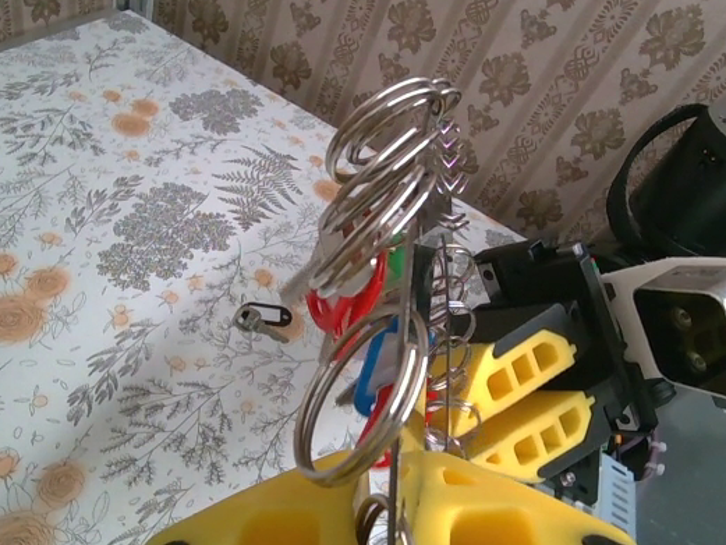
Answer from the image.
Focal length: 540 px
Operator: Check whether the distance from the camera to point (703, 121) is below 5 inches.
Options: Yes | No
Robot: No
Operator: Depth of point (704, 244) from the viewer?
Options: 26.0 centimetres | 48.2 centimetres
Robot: 26.0 centimetres
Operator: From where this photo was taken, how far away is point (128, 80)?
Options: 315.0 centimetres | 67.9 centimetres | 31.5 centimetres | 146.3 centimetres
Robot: 67.9 centimetres
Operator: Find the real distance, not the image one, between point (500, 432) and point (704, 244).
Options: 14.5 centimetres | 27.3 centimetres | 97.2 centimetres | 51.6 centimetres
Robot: 14.5 centimetres
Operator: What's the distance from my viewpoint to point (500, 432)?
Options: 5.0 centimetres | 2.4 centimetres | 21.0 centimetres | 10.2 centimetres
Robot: 21.0 centimetres
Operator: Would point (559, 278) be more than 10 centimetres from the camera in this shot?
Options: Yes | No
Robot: Yes
